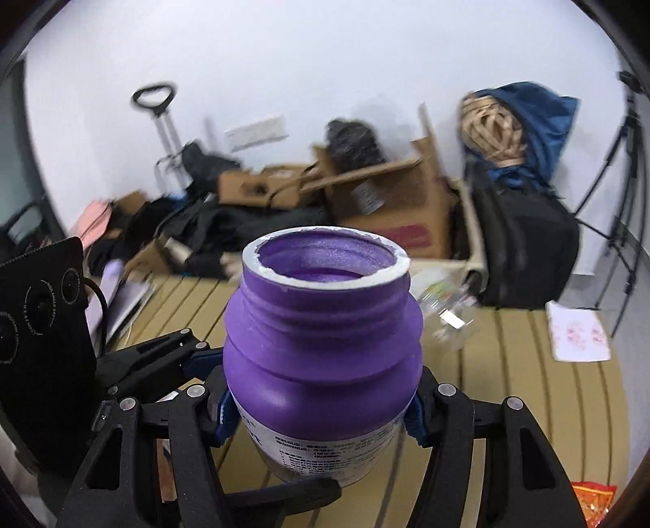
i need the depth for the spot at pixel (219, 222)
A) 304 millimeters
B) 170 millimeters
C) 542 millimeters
C)
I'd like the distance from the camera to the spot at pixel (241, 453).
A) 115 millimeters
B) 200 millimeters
B)
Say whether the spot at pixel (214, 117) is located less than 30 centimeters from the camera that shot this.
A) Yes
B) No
B)
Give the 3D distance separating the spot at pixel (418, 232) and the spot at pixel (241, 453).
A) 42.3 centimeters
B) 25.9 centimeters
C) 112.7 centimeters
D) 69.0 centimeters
A)
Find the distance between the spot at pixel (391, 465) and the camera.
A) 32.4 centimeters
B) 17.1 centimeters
B)
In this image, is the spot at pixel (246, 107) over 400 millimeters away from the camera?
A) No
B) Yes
B)
